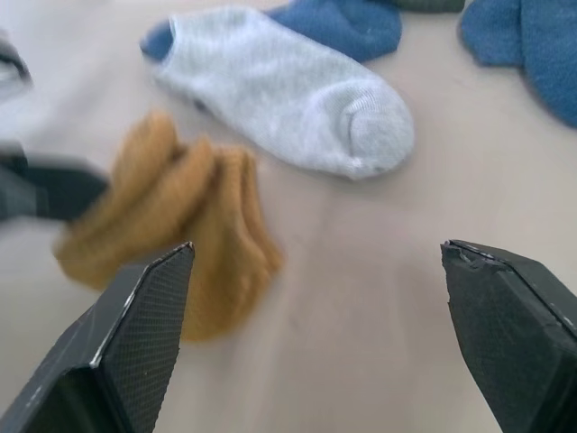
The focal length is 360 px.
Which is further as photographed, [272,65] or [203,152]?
[272,65]

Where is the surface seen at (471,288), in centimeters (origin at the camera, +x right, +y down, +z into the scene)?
(4.3, 1.6, 8.2)

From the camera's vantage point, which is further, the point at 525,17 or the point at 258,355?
the point at 525,17

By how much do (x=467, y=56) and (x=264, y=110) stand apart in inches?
4.96

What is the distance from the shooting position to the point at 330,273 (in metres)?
0.161

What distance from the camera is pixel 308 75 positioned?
21.0cm

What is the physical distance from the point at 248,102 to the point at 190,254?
13.5 centimetres

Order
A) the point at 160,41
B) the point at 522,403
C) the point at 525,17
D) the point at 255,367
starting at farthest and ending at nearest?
the point at 160,41 → the point at 525,17 → the point at 255,367 → the point at 522,403

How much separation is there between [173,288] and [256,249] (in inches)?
2.69

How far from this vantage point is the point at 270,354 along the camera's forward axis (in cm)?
14.9

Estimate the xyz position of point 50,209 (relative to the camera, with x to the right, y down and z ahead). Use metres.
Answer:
(-0.076, -0.002, 0.115)

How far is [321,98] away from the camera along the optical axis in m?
0.195

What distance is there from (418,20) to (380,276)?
0.181m

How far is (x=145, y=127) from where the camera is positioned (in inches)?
5.57

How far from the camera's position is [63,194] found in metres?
0.119

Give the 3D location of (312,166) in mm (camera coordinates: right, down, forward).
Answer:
(15, -26, 184)

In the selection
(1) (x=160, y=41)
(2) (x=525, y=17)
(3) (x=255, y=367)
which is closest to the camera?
(3) (x=255, y=367)

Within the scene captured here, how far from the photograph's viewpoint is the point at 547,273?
0.225ft

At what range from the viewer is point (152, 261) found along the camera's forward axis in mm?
79

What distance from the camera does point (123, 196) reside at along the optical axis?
131 millimetres

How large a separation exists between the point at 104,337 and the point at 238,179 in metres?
0.109

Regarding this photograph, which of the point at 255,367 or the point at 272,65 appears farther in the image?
the point at 272,65

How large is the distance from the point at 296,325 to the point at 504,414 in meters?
0.092
